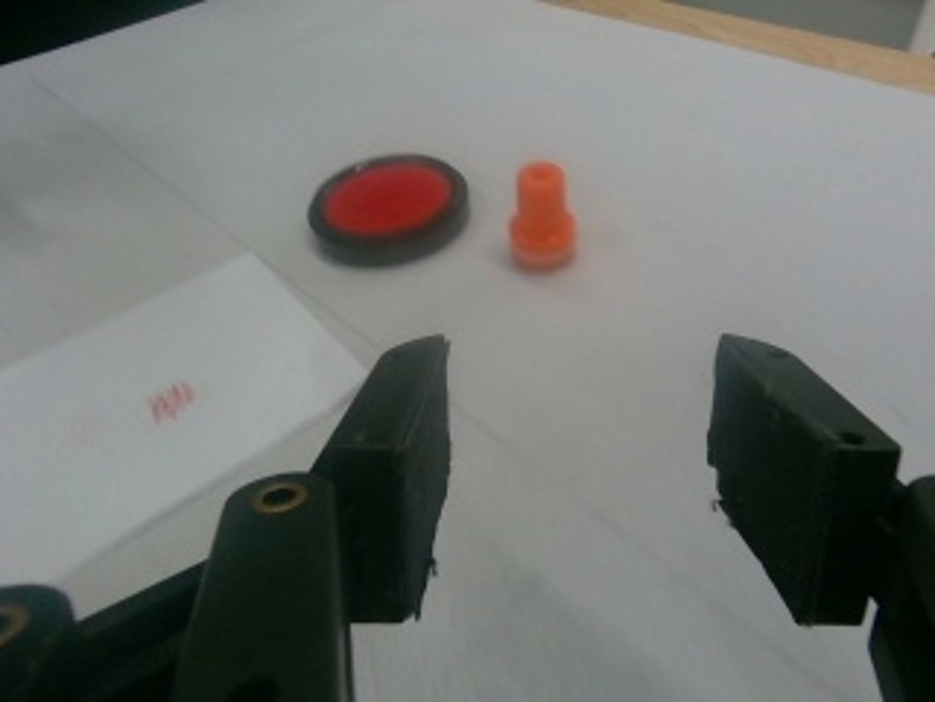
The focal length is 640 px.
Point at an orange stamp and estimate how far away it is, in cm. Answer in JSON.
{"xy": [542, 220], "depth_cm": 24.7}
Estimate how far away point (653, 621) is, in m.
0.155
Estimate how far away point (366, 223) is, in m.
0.262
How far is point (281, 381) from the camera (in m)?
0.221
